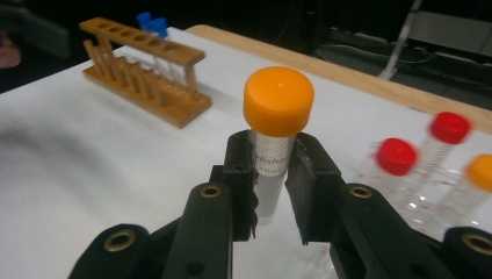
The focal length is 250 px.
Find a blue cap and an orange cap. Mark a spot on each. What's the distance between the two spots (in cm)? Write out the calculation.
Blue cap: at (159, 22), depth ≈ 30.5 cm
Orange cap: at (478, 169), depth ≈ 14.0 cm
Offset in the image plane ≈ 28.3 cm
Depth offset = 30.5 - 14.0 = 16.5 cm
Straight-line distance = √(offset in the image plane² + depth offset²) = √(28.3² + 16.5²) = 32.8 cm
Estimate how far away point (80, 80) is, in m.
0.44
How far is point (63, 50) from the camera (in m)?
0.23
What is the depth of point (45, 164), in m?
0.30
